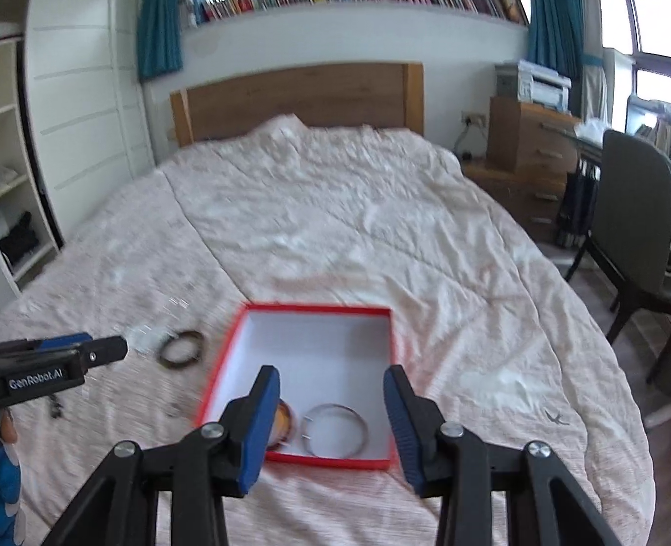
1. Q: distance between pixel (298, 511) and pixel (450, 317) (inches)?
It comes to 12.8 in.
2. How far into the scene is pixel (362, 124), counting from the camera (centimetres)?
Its depth is about 164.0 cm.
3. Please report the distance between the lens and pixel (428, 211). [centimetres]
Roughly 73.9 cm.
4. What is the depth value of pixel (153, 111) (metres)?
1.623 m.
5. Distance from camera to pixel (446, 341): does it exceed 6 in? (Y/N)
Y
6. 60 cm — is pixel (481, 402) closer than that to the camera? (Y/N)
Y
